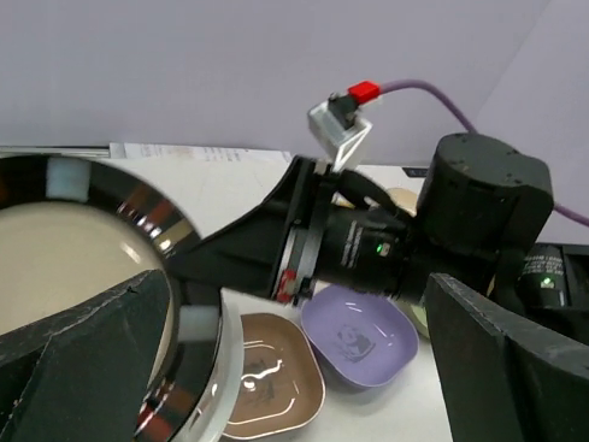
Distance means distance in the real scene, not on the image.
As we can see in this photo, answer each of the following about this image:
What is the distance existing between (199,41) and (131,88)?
4.93 inches

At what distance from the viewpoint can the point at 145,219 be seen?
347 millimetres

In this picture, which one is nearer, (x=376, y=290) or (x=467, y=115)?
(x=376, y=290)

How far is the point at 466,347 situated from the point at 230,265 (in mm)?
227

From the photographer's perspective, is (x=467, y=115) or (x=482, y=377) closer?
(x=482, y=377)

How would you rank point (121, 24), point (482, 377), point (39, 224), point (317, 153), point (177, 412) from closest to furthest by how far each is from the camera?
1. point (482, 377)
2. point (177, 412)
3. point (39, 224)
4. point (121, 24)
5. point (317, 153)

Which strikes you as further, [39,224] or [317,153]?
[317,153]

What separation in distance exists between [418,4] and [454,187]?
2.061 ft

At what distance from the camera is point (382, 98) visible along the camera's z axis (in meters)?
0.894

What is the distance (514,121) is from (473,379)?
0.952m

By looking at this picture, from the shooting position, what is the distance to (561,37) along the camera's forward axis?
32.77 inches

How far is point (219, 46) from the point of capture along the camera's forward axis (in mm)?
719

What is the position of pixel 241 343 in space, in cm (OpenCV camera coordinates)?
(-4.2, 9.8, 37.9)

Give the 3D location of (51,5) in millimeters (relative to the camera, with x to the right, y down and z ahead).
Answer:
(-306, -271, 605)

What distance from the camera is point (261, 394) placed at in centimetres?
52.7

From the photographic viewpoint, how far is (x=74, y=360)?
0.314ft

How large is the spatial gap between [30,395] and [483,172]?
230mm

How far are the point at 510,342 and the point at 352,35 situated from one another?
76.7 centimetres

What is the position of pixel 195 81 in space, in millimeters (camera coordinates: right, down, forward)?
(-154, -218, 749)

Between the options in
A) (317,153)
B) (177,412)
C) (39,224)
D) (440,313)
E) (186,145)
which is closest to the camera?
(440,313)

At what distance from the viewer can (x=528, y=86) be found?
898 millimetres

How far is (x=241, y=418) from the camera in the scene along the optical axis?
49.8 cm

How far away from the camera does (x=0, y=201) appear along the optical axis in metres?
0.317
